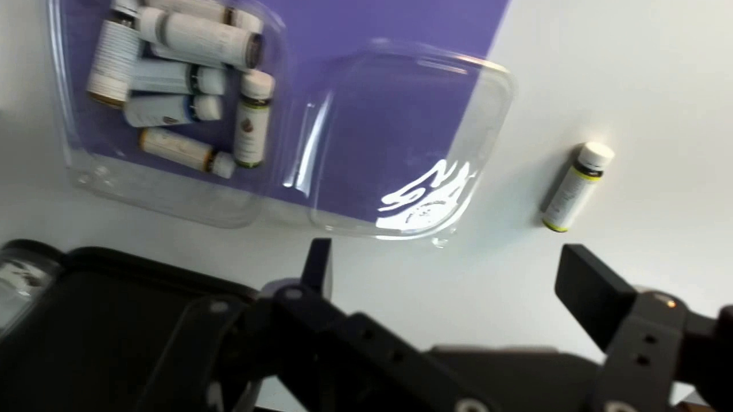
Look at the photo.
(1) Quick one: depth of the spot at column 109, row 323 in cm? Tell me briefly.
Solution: Estimated at 41.5 centimeters.
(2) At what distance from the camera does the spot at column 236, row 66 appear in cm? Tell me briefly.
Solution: Estimated at 30.1 centimeters.
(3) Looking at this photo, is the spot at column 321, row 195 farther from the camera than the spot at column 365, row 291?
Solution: no
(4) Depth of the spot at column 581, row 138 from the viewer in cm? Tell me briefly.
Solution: Close to 33.4 centimeters.
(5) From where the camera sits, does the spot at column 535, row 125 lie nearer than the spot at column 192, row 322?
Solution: no
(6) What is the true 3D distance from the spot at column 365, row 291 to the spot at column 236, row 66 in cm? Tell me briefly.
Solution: It's about 27.1 centimeters.
